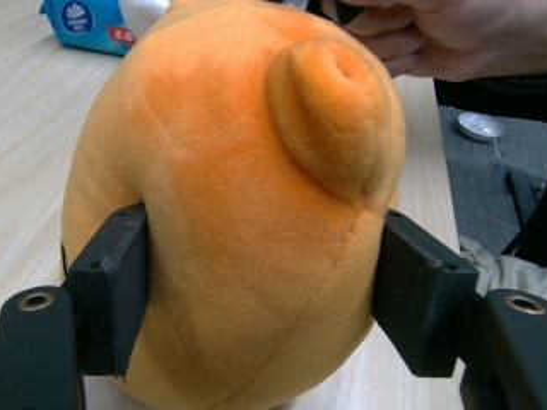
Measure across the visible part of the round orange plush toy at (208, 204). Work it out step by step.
Real span ≈ 8.3 cm
Edges: (68, 177), (380, 238)
Span in the image = sqrt((380 - 68)^2 + (238 - 177)^2) = 318 px
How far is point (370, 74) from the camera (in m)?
0.072
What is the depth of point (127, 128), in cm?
8.5
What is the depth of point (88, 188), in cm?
9.8
